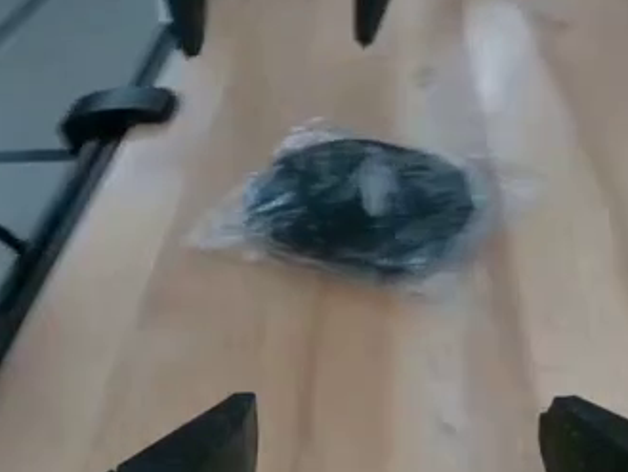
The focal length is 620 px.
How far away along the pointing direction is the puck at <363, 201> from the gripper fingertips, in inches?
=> 5.7 inches
